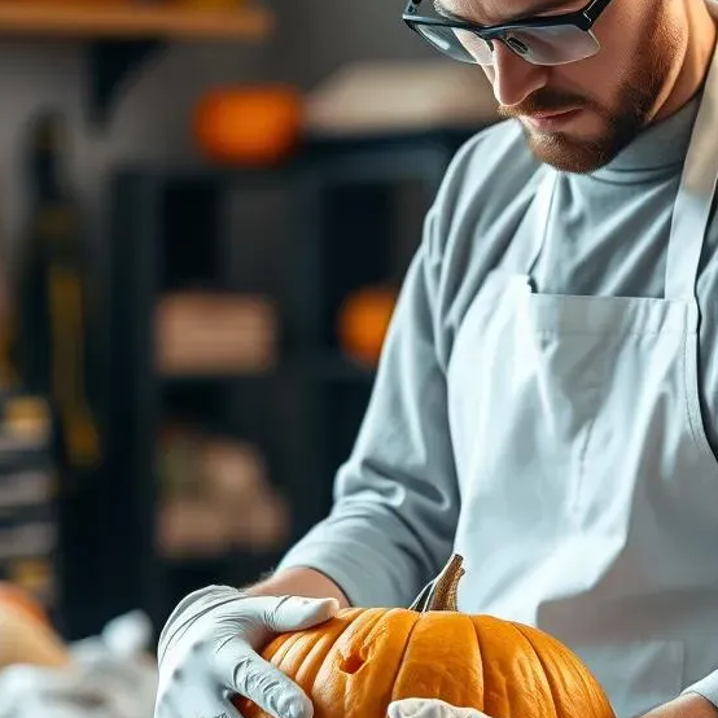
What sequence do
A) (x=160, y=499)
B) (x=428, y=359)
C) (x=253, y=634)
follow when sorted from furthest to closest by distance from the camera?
(x=160, y=499) > (x=428, y=359) > (x=253, y=634)

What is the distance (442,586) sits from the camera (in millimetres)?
1570

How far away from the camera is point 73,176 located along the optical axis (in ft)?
17.8

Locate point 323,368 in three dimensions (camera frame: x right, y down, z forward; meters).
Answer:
(-0.08, 0.02, 5.23)

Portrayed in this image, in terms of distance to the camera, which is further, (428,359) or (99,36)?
(99,36)

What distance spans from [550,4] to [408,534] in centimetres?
54

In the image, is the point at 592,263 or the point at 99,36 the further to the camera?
the point at 99,36

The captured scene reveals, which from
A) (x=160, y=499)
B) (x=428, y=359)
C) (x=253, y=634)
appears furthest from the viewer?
(x=160, y=499)

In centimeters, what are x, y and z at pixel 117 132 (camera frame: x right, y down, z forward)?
(-59, -55, 550)

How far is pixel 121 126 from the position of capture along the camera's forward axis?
5509mm

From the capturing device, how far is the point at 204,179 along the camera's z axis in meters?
5.31

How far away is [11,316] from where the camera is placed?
526 centimetres

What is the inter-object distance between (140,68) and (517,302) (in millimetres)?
3562

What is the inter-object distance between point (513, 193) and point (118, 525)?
3424mm

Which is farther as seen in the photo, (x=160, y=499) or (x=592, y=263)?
(x=160, y=499)

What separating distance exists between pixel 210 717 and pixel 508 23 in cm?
53

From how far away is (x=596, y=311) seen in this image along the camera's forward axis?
5.88ft

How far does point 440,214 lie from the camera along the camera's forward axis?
200 centimetres

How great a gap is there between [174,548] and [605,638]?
348cm

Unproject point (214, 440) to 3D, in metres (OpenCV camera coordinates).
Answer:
(-0.34, 0.19, 5.39)

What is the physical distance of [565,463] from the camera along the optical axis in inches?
70.7

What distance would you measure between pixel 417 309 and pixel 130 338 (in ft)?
10.7

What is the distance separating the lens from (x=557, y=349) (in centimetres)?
180
